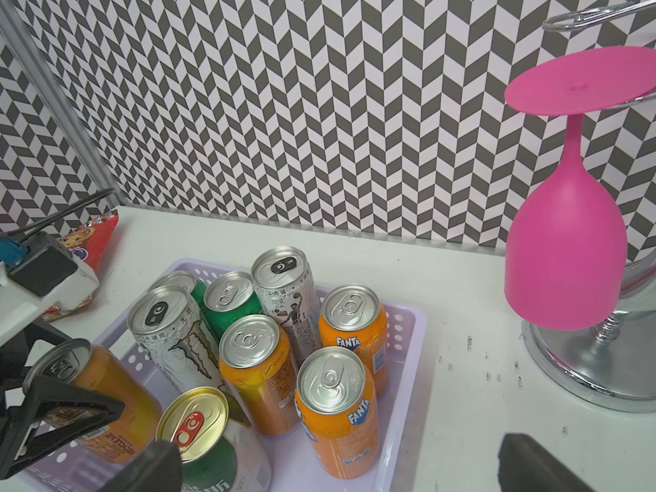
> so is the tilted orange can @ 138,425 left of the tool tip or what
yes
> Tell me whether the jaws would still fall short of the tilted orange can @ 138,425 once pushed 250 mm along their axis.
no
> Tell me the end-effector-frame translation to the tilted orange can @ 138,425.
left by 166 mm, down by 169 mm and forward by 139 mm
